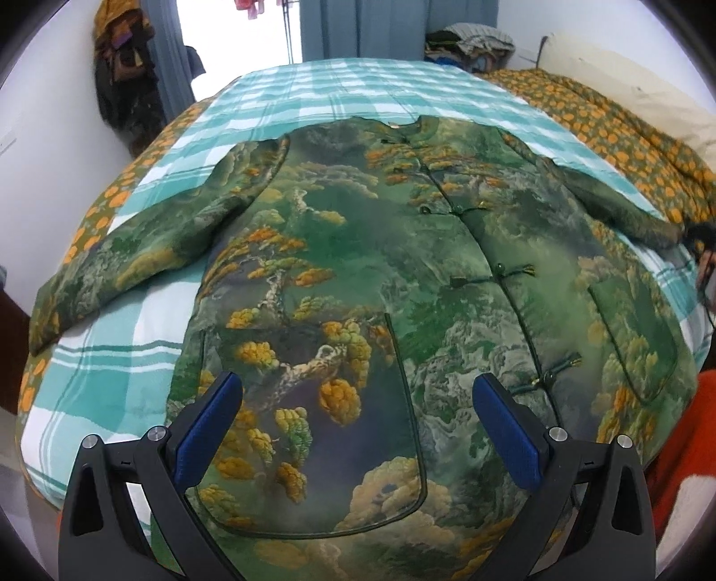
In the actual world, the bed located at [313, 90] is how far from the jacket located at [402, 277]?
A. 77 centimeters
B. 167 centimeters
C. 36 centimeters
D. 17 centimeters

A

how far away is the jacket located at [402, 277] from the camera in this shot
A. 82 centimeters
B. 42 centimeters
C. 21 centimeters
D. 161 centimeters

C

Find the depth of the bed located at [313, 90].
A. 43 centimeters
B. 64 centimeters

B

